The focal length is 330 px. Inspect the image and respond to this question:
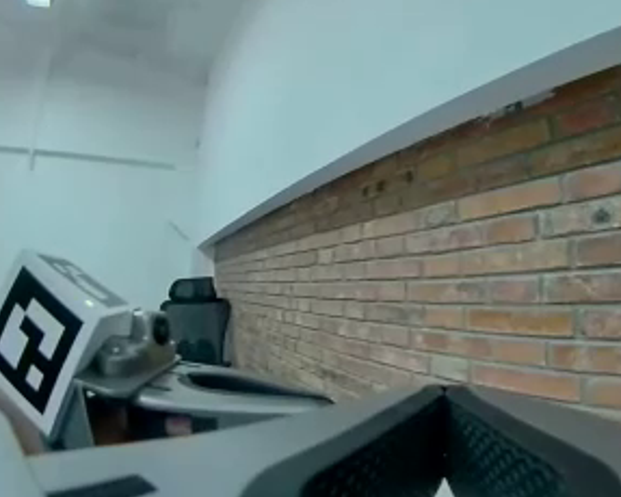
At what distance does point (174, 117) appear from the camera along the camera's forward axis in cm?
311.0

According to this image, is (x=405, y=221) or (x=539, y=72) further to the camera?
(x=405, y=221)

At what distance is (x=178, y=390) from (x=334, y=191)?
0.98 m

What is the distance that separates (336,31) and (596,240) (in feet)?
2.93

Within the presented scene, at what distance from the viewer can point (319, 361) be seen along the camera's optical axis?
1212 mm

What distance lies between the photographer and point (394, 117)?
615 mm

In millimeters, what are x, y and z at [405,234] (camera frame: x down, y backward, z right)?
(-34, -783, 227)

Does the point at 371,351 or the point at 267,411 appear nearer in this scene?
the point at 267,411

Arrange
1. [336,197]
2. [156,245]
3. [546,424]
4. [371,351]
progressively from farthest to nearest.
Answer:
[156,245], [336,197], [371,351], [546,424]

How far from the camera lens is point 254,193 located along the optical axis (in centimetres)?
143.9

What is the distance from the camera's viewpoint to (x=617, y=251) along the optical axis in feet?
1.10

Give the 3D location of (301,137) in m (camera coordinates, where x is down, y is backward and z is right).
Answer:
(-0.339, -1.022, -0.038)

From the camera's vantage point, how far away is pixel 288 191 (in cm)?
115.2

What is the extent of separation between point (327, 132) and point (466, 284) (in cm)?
54.0

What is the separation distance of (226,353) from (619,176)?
96.41 inches

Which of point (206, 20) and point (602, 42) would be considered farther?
point (206, 20)

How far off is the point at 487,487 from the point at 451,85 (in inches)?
22.31

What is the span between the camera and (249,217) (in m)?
1.63

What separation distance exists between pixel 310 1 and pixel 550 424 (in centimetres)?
140.5

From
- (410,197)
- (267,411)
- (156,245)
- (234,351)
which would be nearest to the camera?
(267,411)

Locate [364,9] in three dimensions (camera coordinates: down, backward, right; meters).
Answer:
(-0.618, -0.744, 0.091)

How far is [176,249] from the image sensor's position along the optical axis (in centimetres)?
296.7

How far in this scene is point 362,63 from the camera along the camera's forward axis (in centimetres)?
73.4
